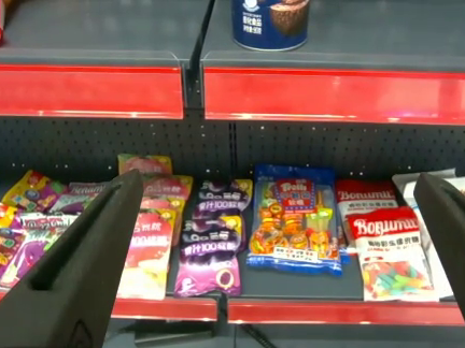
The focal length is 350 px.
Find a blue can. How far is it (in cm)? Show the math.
Position in the image: (270, 20)
Edges: (233, 25), (307, 25)
Apparent size = 307 - 233 = 74 px
True size ~ 6.0 cm
Depth = focal length * true size / apparent size = 350 * 6.0 / 74 = 28.4 cm
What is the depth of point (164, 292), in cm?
54.9
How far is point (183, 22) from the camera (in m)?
0.33
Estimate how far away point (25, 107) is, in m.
0.29
